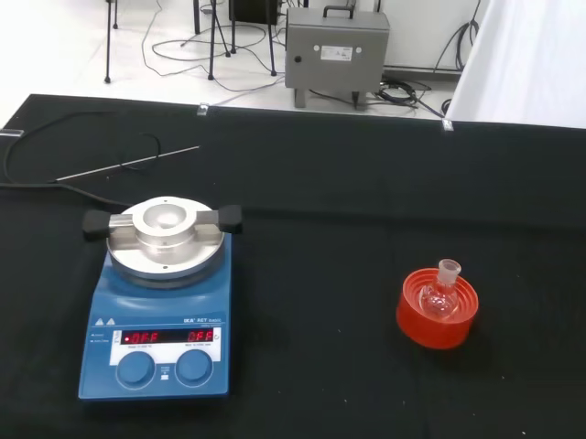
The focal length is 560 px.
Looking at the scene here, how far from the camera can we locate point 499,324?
2.445 feet

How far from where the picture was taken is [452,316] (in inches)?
27.49

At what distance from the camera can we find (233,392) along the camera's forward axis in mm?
641

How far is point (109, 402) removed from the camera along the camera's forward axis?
62.1cm

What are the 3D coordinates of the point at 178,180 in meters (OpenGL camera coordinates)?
(-0.197, 0.067, -0.941)

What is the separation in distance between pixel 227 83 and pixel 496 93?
1.45 m

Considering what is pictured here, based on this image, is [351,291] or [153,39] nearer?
[351,291]

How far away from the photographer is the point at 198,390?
2.007 ft

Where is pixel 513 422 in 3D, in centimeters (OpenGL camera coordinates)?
(24.6, -22.8, -63.7)

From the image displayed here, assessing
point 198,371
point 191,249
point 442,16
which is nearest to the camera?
point 198,371

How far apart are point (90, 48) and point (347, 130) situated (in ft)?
7.74

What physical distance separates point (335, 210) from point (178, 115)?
15.85 inches

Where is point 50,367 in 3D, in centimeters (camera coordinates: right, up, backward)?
(-28.2, -17.0, -65.3)

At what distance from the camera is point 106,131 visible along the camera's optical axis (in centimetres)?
104.2

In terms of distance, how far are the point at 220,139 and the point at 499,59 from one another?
1.12m

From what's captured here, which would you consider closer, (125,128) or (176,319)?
(176,319)

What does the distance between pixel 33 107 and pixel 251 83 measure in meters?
1.83

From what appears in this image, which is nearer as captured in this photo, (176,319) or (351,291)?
(176,319)

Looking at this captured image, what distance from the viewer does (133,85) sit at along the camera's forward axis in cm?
272.9

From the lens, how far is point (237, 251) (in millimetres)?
817

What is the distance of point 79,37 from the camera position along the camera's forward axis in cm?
308.4

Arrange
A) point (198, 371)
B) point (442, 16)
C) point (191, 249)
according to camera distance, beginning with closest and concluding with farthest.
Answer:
1. point (198, 371)
2. point (191, 249)
3. point (442, 16)

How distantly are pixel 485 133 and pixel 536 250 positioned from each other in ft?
1.11
